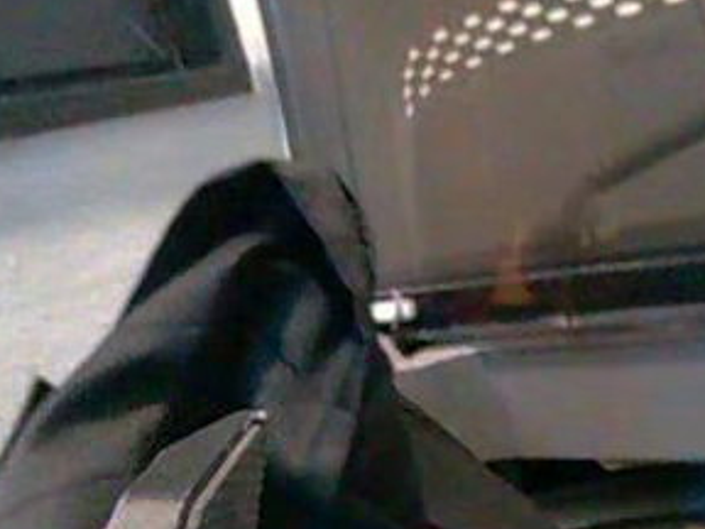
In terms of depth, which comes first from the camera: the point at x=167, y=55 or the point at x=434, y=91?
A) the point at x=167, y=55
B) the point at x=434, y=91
B)
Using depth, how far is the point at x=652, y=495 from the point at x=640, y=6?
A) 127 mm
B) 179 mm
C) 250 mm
C)
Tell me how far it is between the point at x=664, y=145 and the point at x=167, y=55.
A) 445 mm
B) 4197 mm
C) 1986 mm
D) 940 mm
A)
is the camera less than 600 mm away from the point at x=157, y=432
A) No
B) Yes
B)
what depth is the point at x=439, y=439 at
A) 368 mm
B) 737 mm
A)
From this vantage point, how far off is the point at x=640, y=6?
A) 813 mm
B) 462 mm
B)
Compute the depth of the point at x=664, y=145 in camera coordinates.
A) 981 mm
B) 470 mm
B)
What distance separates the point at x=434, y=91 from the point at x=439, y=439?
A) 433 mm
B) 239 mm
B)
